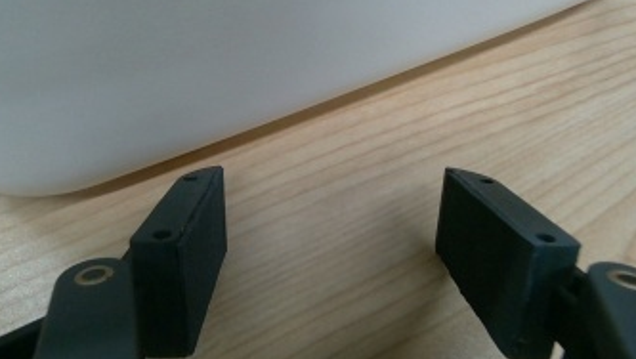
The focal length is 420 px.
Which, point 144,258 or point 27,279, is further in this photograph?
point 27,279

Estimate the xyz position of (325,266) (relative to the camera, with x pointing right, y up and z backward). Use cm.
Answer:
(0.2, -2.3, -10.8)

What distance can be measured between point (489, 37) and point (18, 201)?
15.1cm

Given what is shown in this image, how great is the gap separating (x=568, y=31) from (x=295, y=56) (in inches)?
4.66

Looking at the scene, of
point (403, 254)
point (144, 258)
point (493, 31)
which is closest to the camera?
point (144, 258)

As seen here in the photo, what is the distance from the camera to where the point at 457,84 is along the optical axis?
0.142 meters

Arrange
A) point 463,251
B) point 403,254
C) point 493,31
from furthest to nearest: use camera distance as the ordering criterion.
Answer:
1. point 493,31
2. point 403,254
3. point 463,251

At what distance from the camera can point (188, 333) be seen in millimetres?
68

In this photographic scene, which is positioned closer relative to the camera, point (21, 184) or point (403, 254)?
point (21, 184)

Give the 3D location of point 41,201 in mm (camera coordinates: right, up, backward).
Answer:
(-77, -6, -110)

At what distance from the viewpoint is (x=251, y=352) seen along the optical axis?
97mm

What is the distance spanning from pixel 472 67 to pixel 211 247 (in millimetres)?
112

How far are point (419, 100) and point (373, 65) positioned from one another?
27mm

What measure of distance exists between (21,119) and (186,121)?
3.4 centimetres

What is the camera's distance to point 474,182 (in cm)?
8.7

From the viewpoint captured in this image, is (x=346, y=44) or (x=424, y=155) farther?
(x=424, y=155)

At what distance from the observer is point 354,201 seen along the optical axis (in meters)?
0.118

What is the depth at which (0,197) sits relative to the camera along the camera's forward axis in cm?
11.0

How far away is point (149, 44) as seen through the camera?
7.5 centimetres

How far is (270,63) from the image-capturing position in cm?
9.6

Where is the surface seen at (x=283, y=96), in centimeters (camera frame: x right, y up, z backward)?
(-0.9, 2.2, -10.9)

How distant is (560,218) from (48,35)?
0.130 metres

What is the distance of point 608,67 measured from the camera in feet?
0.495
